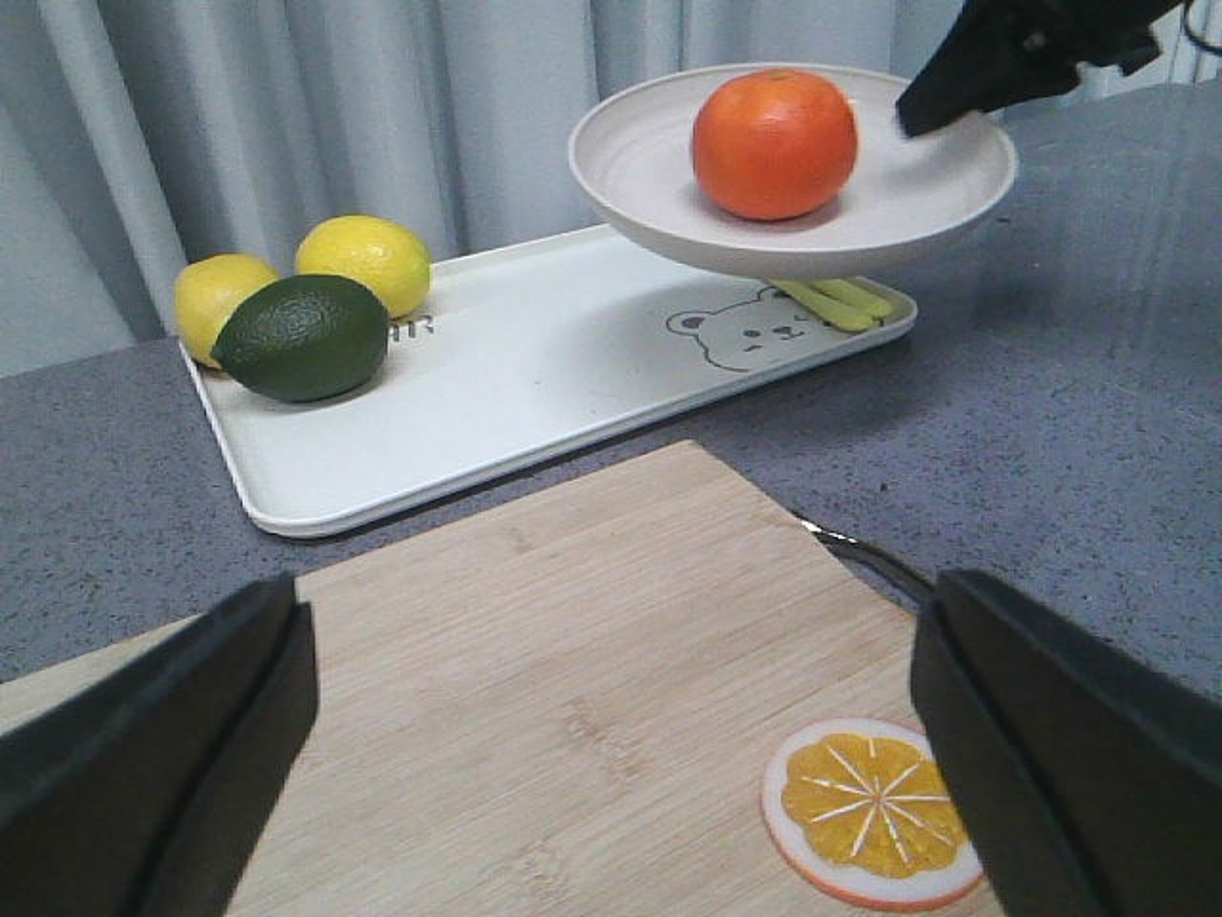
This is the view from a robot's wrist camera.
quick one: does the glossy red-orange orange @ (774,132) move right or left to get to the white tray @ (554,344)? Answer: left
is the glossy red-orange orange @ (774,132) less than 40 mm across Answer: no
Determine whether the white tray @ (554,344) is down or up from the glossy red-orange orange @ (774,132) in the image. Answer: down
